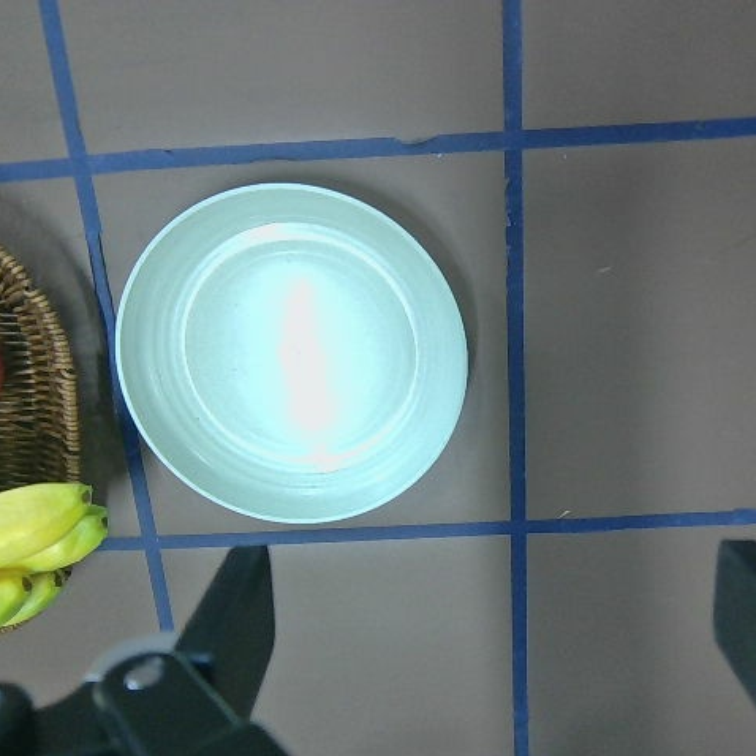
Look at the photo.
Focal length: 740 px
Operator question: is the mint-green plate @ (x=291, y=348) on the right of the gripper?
No
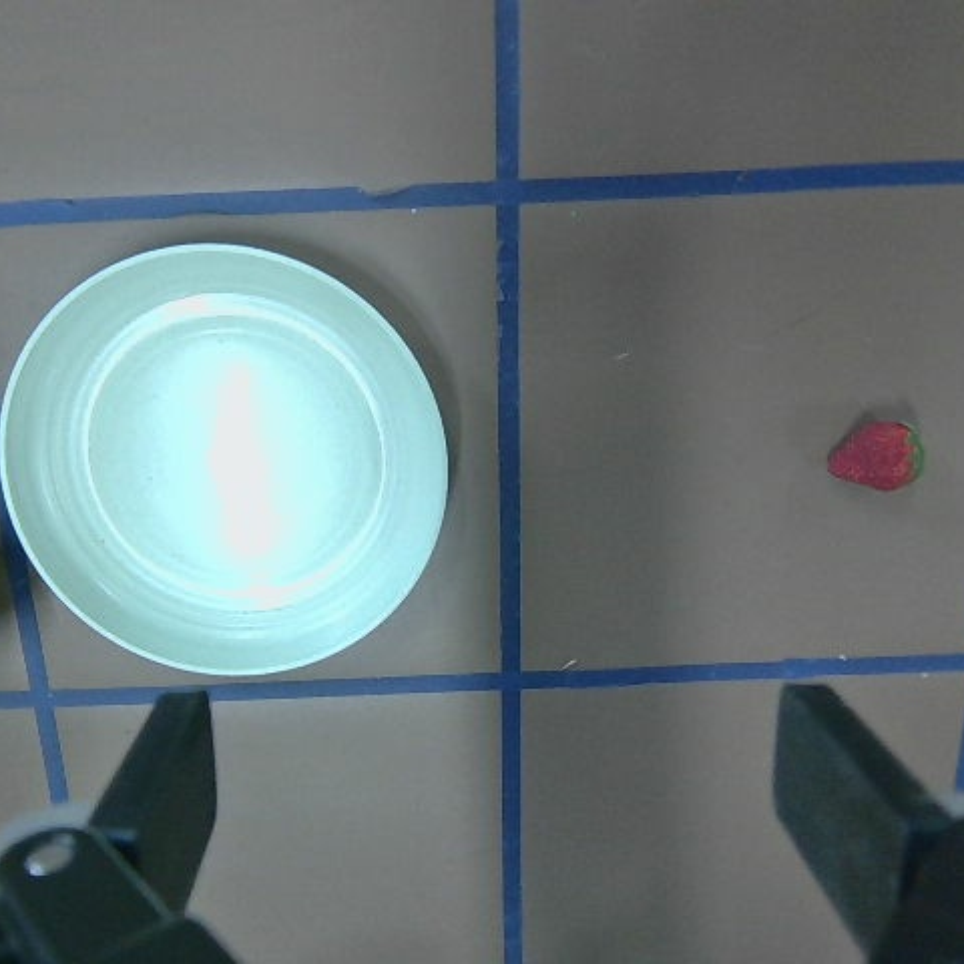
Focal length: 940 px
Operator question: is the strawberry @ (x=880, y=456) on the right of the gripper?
Yes
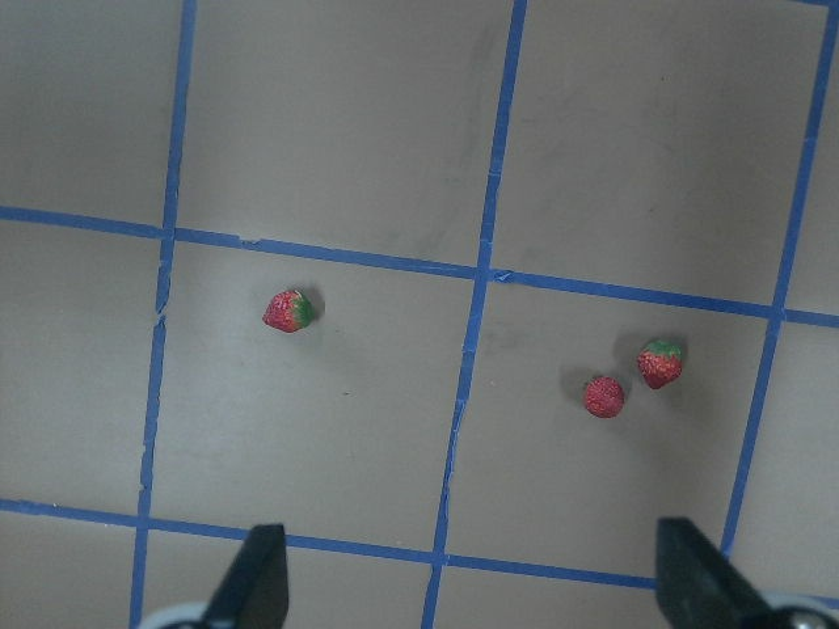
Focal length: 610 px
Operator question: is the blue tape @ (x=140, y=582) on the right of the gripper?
No
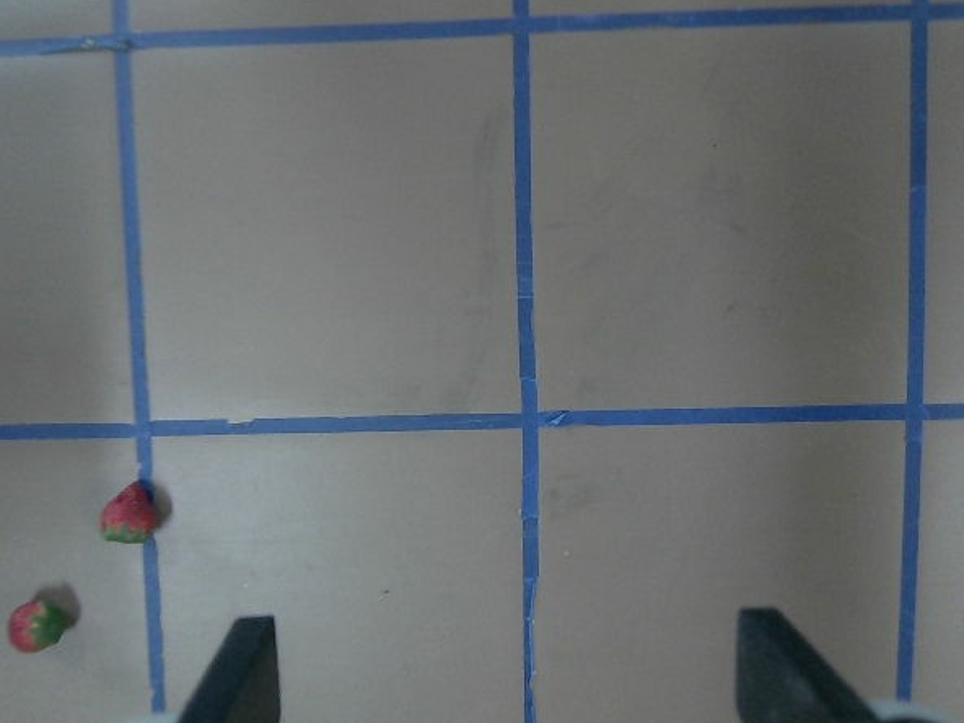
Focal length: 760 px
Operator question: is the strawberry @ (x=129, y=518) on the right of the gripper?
No
